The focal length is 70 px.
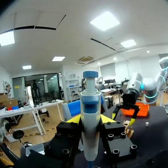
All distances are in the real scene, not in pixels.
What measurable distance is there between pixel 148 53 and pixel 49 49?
17.963 feet

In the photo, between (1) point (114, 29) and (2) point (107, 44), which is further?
(2) point (107, 44)

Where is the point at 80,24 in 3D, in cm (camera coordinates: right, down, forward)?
(-11.7, -157.4, 150.6)

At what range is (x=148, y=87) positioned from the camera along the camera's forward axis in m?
0.319

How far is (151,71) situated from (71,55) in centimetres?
511.8

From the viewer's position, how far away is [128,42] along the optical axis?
2.295 meters

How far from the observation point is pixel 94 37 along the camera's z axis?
2213 mm

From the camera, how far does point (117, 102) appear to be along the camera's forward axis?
3.192 meters

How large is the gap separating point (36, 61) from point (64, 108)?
4091mm

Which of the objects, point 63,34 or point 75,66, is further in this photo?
point 75,66

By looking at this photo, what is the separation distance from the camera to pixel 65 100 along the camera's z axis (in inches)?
211.97

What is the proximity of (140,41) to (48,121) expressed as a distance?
15.920 feet

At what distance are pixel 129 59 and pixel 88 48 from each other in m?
3.448

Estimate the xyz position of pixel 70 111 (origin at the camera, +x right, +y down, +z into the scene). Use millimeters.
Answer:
(-66, 133, 346)

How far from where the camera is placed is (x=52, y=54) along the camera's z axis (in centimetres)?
312.0

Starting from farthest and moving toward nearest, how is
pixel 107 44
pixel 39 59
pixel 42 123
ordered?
pixel 39 59 → pixel 107 44 → pixel 42 123

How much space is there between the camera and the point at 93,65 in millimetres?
5963

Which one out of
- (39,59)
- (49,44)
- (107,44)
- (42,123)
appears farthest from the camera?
(39,59)

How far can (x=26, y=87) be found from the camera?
14.429 feet

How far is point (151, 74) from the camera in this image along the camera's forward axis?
337.2 centimetres

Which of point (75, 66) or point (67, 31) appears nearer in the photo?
point (67, 31)

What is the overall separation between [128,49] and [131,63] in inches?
66.39

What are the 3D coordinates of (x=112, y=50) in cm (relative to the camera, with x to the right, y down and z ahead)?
(146.4, -178.8, 348.7)
